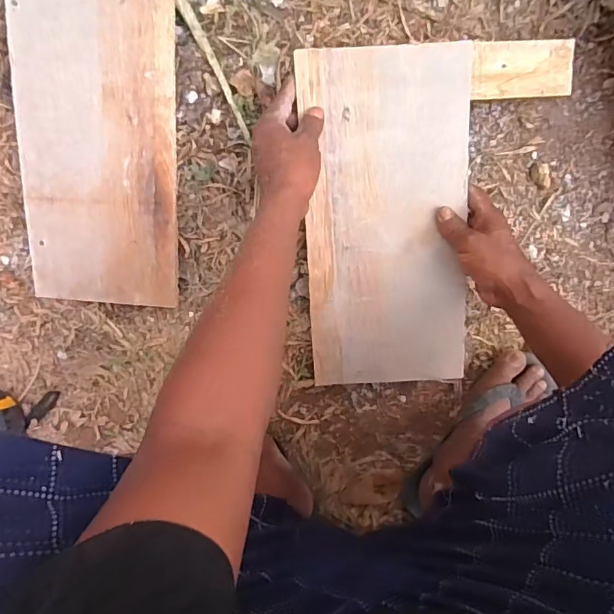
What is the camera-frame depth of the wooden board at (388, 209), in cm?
54.5
